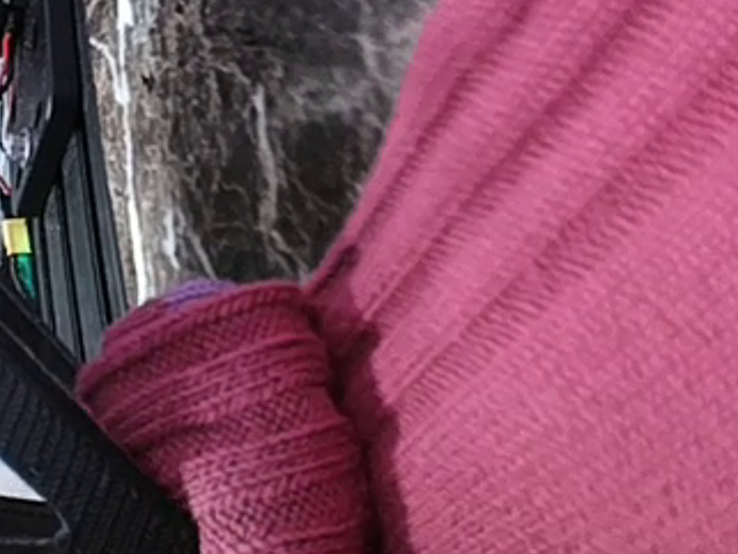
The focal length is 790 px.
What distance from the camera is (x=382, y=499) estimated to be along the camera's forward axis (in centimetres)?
8.9

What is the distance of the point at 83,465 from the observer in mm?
80

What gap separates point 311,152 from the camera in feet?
0.381

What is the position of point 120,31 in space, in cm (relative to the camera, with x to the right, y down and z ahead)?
(-6.6, -6.6, 19.6)

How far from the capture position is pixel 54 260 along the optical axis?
9.80 inches

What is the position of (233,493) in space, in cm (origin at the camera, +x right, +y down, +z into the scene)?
(-1.4, 2.4, 8.3)

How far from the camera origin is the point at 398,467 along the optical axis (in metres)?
0.088

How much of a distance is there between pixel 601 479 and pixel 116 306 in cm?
15.0

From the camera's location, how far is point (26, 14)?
25.9 cm

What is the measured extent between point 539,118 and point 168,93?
0.112 meters

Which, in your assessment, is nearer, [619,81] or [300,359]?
[619,81]

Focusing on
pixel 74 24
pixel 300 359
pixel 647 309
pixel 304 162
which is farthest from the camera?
pixel 74 24

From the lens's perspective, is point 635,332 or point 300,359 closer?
point 635,332

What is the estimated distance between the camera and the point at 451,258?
8.4cm

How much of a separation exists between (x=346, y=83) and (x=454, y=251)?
0.123 ft

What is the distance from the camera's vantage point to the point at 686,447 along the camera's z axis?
6.2cm

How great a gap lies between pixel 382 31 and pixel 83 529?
72 millimetres

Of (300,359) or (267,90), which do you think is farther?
(267,90)

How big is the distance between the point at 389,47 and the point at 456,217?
3.0 cm

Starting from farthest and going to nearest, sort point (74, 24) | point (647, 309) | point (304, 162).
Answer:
point (74, 24)
point (304, 162)
point (647, 309)

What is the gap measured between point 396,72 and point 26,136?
0.619 ft

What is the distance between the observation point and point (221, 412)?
0.087 m

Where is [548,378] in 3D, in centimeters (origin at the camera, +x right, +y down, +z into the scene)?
(1.7, 1.0, 7.3)
